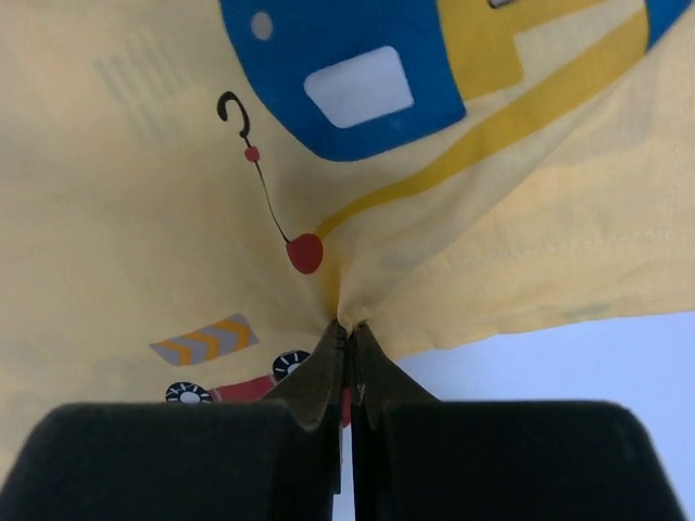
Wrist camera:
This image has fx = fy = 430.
- Would you say point 515,144 sits under 25 centimeters away from the camera?
- Yes
- Taking depth into account, what's the distance between point 367,152 and point 440,255? No need to be exact. Reply in plain English.
- 4 centimeters
- Which is the closer of the two, point 465,316 or point 205,61? Reply in plain English.
- Point 205,61.
- What is the depth value of point 440,255? No need to be exact. Reply in plain English.
- Approximately 14 centimeters.
- Compute the depth of point 646,321 in camera coordinates. No need to be exact. Reply in plain English.
- 14 centimeters from the camera.
